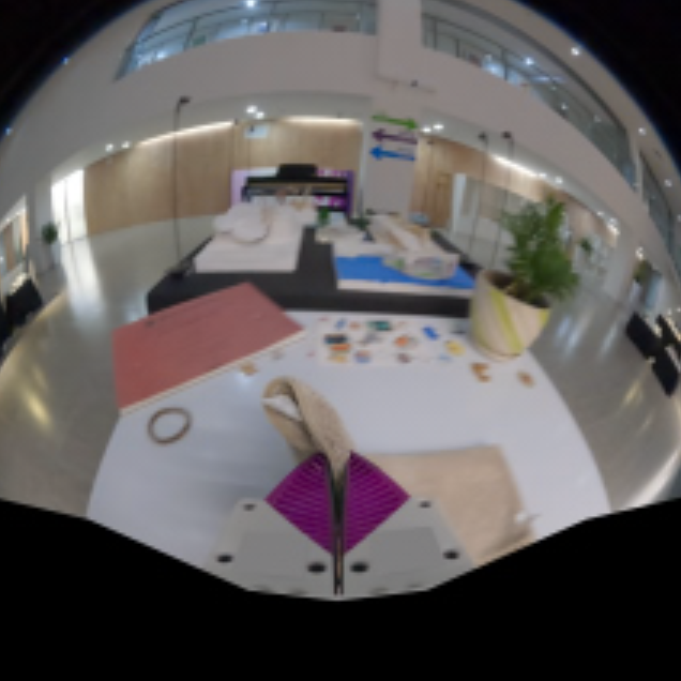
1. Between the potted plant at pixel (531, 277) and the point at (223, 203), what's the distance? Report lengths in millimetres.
approximately 5789 mm
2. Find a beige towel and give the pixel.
(454, 489)
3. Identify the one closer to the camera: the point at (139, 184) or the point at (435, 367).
the point at (435, 367)
